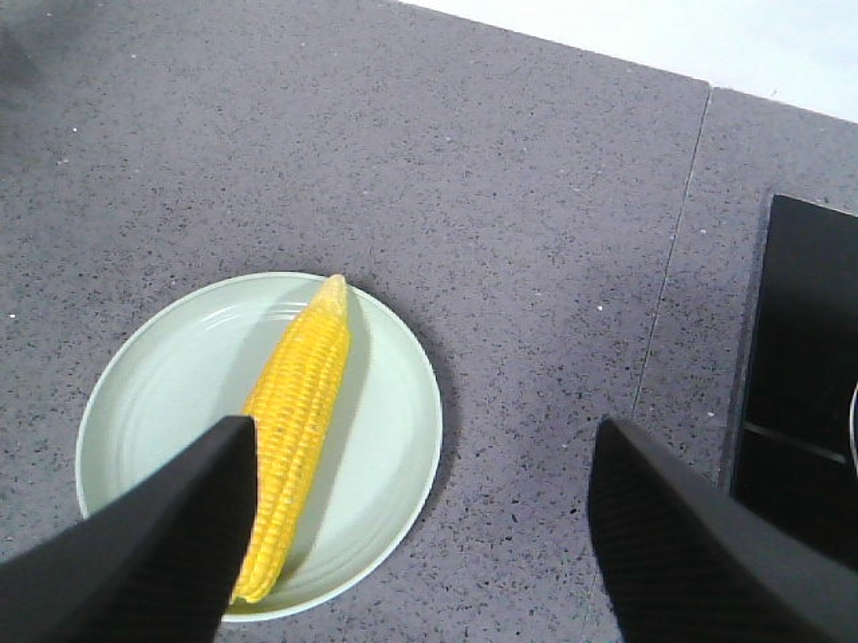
Query: If you covered the half of the photo that does show the white plate at column 185, row 371, which half would stay visible, right or left?
Result: right
Query: Stitching this image onto the left end of a panorama, would the bright yellow husked corn cob sit nearer the stitch line than the far edge?
Result: no
Query: Where would the bright yellow husked corn cob land, top or bottom, once the image is given a quarter-turn clockwise?
Result: top
Query: If someone accidentally deleted half the image and the white plate at column 185, row 371 vanished, which half went, right or left?
Result: left
